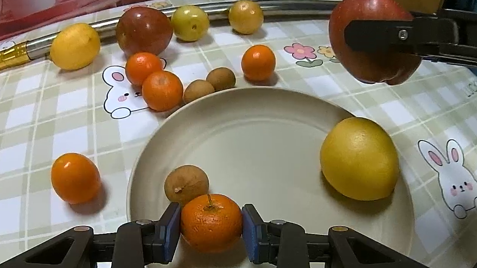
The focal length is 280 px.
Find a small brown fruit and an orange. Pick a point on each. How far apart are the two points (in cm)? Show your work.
Small brown fruit: at (187, 183), depth ≈ 17.2 cm
Orange: at (212, 218), depth ≈ 13.4 cm
Difference across the image ≈ 1.9 cm
Depth difference = 17.2 − 13.4 = 3.8 cm
Total distance = √(difference across the image² + depth difference²) = √(1.9² + 3.8²) = 4.2 cm
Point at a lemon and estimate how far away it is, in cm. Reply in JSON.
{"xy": [359, 155], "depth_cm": 16.0}
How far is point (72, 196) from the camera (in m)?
0.173
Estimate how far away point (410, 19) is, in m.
0.132
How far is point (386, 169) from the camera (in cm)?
15.4
